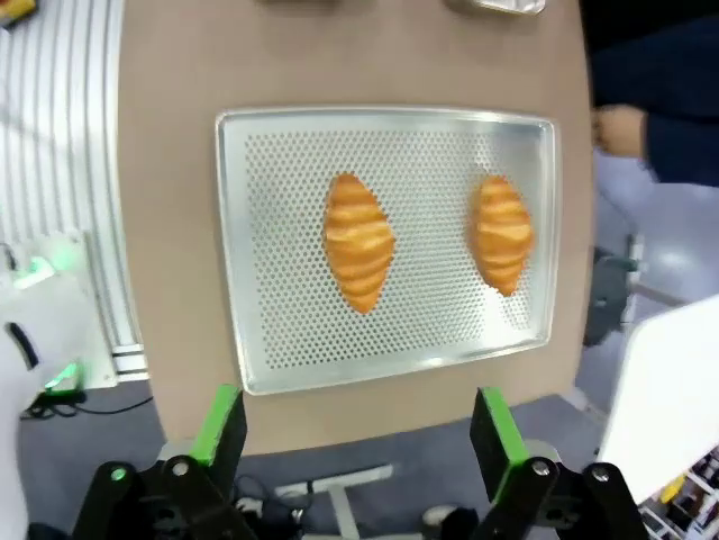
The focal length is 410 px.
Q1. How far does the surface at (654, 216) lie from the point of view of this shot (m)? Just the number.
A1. 1.70

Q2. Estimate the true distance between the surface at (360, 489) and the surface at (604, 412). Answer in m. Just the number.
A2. 1.18

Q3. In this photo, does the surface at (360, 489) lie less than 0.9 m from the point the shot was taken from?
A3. no

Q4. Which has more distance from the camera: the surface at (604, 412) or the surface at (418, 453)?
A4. surface at (418, 453)

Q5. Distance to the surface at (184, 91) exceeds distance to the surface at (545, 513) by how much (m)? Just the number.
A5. 0.28

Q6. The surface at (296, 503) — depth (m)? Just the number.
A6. 1.56

